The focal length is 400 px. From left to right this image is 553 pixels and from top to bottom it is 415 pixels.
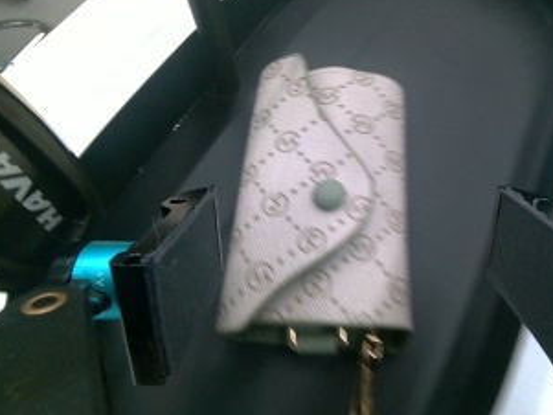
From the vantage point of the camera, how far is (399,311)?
11.9 cm

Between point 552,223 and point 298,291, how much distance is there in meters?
0.069

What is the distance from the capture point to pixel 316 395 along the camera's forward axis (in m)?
0.132

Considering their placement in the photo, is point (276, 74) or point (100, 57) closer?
point (276, 74)

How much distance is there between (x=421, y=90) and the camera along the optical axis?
0.604ft

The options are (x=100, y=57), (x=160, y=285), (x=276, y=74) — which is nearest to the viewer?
(x=160, y=285)

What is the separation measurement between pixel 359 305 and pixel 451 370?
0.149ft

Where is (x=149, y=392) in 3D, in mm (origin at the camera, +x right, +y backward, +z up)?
(-40, -133, -60)

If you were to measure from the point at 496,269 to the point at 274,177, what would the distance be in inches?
2.84

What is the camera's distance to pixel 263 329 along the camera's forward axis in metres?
0.130

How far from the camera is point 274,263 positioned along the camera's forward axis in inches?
4.73

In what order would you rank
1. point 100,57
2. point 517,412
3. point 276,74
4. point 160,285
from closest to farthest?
point 160,285, point 517,412, point 276,74, point 100,57

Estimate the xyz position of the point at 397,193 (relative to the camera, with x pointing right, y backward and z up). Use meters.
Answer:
(0.042, -0.136, 0.005)

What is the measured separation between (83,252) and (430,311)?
0.112m

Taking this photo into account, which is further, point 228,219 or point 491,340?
point 228,219

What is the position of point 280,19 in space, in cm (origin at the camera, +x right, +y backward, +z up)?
(0.2, -21.3, 10.0)

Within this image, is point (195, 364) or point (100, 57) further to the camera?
point (100, 57)

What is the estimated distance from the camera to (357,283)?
119mm

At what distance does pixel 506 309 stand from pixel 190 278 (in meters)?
0.110

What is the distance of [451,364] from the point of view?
130 millimetres

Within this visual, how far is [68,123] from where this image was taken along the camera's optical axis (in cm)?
21.0

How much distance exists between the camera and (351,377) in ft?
0.434

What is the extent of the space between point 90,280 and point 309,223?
6.2 centimetres
